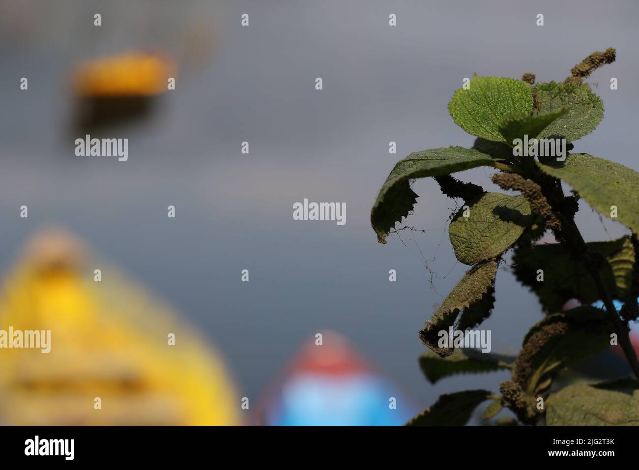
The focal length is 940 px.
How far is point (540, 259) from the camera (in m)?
0.529
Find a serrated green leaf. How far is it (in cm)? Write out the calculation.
Pixel: (413, 169)
Opposite edges: (370, 217), (472, 149)
Size in the image = √((472 - 370)² + (217 - 149)²) = 123 px
True size ≈ 5.8 cm
Distance = focal length · true size / size in the image = 940 · 5.8 / 123 = 44.3 cm
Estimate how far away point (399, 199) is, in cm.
45.9
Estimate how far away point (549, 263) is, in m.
0.527
